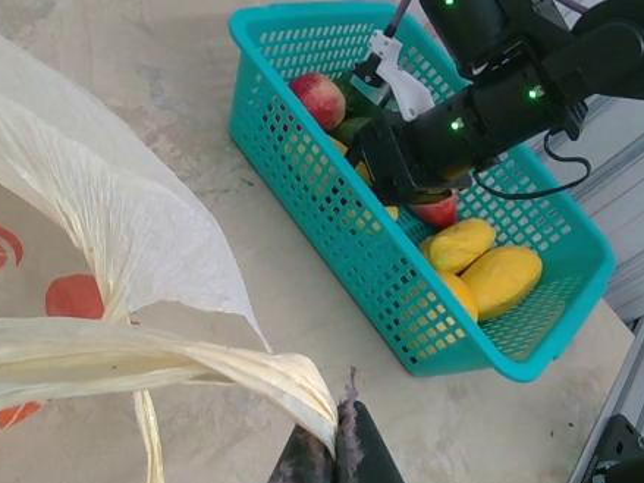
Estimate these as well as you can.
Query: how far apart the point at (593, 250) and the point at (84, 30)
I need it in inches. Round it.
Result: That's roughly 20 in.
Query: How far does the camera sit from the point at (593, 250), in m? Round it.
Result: Looks like 0.54 m.
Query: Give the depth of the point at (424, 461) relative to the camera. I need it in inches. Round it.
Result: I'd say 17 in.
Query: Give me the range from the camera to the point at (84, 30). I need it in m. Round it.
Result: The point at (84, 30) sits about 0.49 m away.
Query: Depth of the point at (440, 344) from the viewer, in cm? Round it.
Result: It's roughly 41 cm from the lens.
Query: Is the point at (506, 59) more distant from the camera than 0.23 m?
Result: yes
